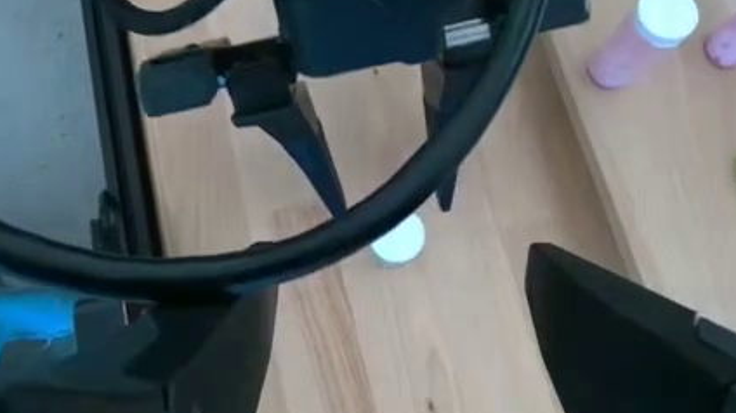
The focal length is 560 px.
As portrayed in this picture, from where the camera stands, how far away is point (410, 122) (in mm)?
345

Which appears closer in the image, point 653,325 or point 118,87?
point 653,325

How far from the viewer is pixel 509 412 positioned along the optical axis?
31.1 centimetres

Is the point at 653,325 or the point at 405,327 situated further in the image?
the point at 405,327

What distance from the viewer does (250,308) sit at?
0.085 meters

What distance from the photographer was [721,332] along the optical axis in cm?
7.5

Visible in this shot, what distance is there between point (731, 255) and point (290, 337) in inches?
9.11

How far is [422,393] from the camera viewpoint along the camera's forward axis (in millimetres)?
313

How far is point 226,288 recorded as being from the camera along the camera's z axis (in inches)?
3.31

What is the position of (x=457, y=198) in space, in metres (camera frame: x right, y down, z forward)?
(0.052, -0.005, 0.335)

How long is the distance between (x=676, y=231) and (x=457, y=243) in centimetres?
11.2

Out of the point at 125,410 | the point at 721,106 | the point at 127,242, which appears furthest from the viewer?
the point at 127,242

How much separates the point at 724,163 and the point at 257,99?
0.239 meters

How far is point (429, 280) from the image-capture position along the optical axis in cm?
32.6

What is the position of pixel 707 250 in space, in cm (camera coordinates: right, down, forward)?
(16.8, 2.2, 28.3)

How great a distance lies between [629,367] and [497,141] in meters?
0.274

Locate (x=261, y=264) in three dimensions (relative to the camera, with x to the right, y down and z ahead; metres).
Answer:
(-0.016, 0.009, 0.087)

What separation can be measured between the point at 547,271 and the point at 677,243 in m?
0.219

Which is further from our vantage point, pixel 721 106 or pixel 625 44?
pixel 721 106

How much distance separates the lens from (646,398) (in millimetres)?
75

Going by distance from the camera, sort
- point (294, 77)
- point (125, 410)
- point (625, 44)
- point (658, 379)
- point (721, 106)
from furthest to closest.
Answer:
point (721, 106) → point (625, 44) → point (294, 77) → point (658, 379) → point (125, 410)

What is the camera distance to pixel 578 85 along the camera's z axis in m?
0.303

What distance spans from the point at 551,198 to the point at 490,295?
6.8cm
